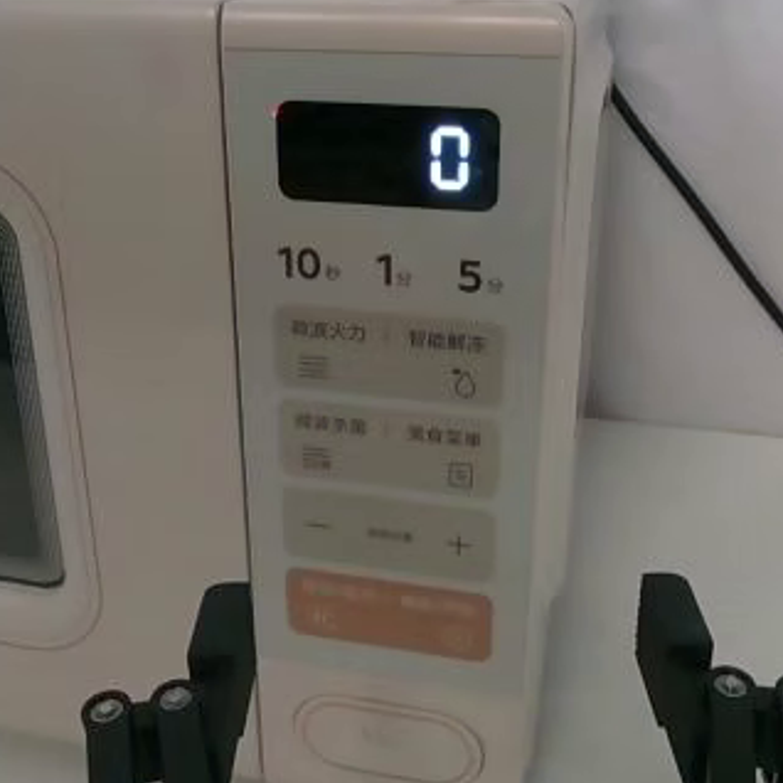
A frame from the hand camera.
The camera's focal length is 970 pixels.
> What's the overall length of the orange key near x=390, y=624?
5.8 cm
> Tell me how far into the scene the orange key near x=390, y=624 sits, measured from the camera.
26.9 cm
